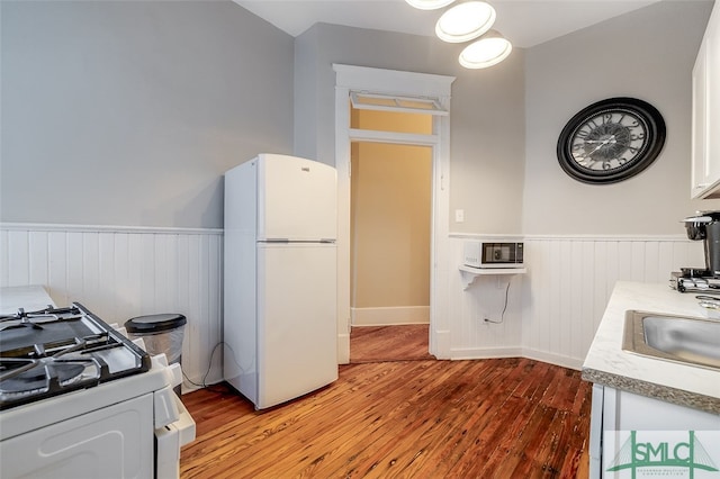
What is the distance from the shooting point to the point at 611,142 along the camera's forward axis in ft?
8.45

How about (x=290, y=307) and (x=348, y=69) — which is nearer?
(x=290, y=307)

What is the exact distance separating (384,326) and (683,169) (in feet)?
9.70

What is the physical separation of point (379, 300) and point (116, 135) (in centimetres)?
298

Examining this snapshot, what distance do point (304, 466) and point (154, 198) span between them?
1.77m

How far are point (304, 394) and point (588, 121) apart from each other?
2976 mm

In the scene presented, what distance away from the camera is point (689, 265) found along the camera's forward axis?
90.4 inches

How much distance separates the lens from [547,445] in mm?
1711

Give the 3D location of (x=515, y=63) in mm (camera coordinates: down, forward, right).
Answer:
(-1567, 2980, 1387)

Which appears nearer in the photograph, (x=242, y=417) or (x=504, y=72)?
(x=242, y=417)

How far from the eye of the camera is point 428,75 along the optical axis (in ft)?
9.23

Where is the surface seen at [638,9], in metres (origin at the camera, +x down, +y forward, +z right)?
(-1.70, 2.48, 2.06)

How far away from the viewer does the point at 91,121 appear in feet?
6.18

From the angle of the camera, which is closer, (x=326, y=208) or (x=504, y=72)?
(x=326, y=208)

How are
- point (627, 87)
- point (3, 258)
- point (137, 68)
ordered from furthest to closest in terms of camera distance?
point (627, 87) → point (137, 68) → point (3, 258)

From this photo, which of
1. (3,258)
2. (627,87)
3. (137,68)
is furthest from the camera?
(627,87)

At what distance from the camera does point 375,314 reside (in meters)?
4.02

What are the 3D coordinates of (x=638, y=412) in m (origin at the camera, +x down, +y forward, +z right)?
(0.33, 0.64, 0.54)

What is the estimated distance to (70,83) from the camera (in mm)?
1810

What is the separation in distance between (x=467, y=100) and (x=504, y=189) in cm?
85

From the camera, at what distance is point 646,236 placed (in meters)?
2.45

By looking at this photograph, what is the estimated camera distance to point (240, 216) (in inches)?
85.6

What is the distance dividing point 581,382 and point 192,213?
9.91 ft
